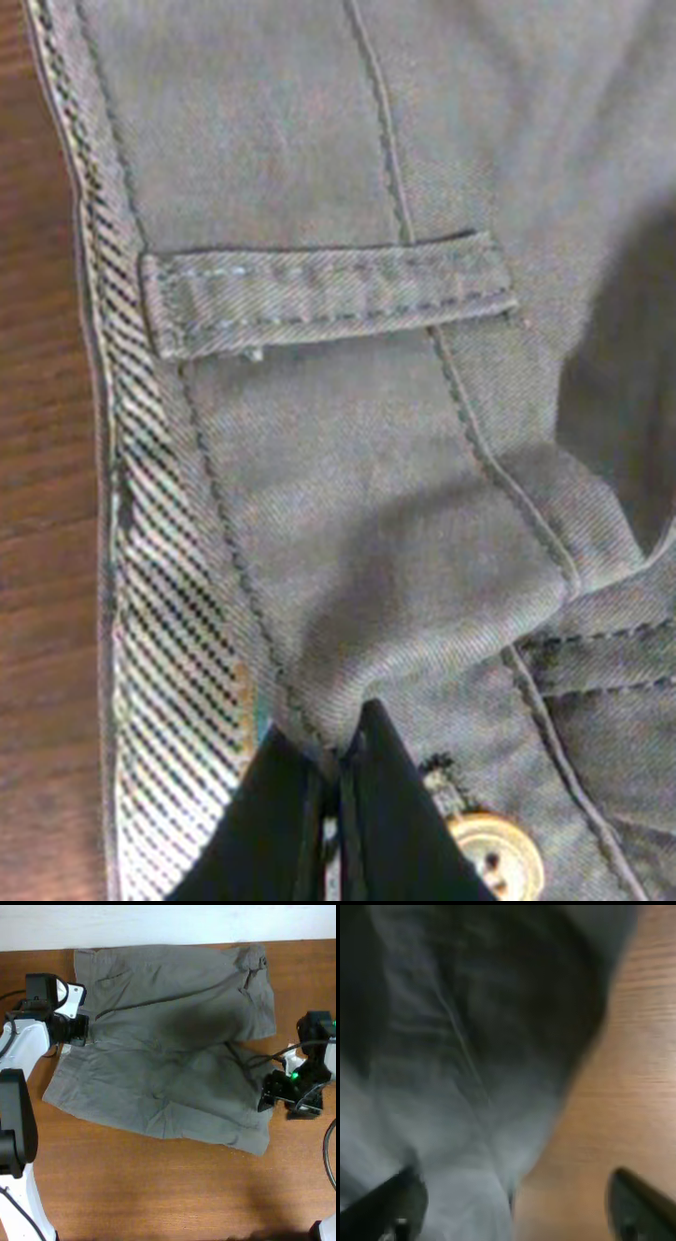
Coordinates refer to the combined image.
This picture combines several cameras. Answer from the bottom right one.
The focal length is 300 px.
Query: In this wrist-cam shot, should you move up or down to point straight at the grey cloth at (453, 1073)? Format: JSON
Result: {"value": "up"}
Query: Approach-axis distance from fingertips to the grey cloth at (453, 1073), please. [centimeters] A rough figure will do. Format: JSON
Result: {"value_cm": 5}
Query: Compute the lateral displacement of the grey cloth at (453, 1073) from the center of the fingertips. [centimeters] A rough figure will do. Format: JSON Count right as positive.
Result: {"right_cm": -3}
